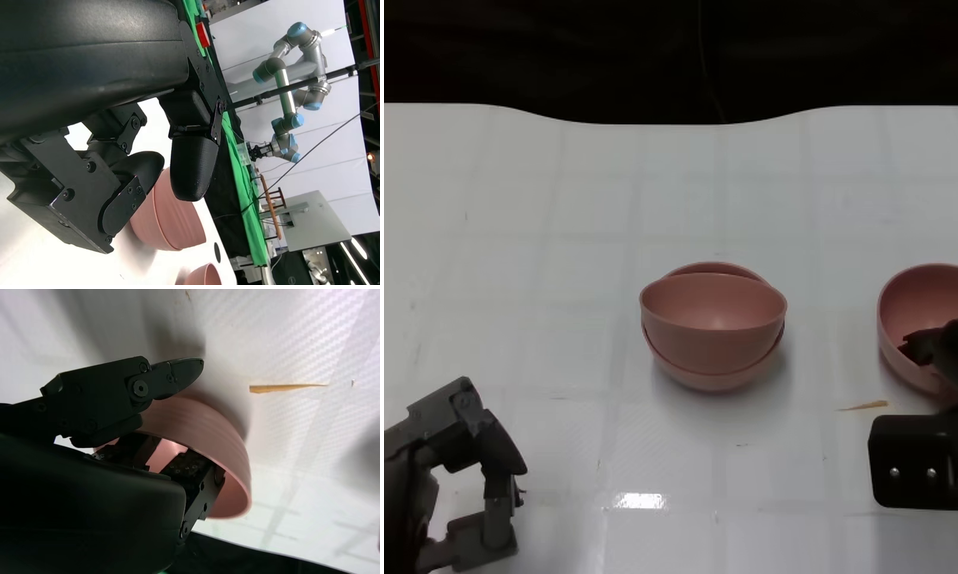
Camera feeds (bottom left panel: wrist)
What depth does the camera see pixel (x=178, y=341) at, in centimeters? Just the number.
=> 14.6
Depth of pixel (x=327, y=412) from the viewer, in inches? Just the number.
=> 5.9
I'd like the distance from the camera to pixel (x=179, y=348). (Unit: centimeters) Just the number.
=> 15.0
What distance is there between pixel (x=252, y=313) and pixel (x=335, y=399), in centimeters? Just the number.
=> 7.2
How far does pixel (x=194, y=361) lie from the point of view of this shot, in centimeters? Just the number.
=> 11.4
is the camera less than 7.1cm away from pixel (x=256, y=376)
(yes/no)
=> no
